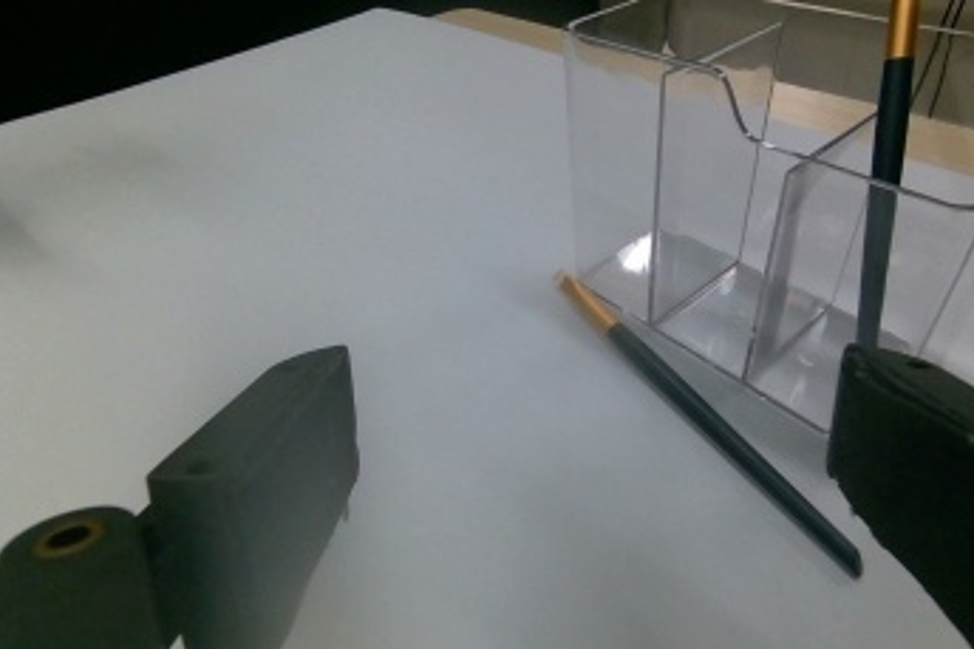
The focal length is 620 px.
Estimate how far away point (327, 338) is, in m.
0.24
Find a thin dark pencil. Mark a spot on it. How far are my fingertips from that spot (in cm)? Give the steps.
Where the fingertips would meet: pixel (588, 386), depth ≈ 11.2 cm
Thin dark pencil: pixel (655, 369), depth ≈ 21.2 cm
Forward = object depth − fingertip depth = 21.2 − 11.2 = 10.0 cm
Right of the fingertips ≈ 3.1 cm
Down from the fingertips ≈ 0.2 cm
Distance = √(forward² + right² + down²) = √(10.0² + 3.1² + 0.2²) = 10.5 cm
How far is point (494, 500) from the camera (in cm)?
18.5
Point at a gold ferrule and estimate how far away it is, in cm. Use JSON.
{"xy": [579, 293], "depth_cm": 24.2}
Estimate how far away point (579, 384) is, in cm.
21.7
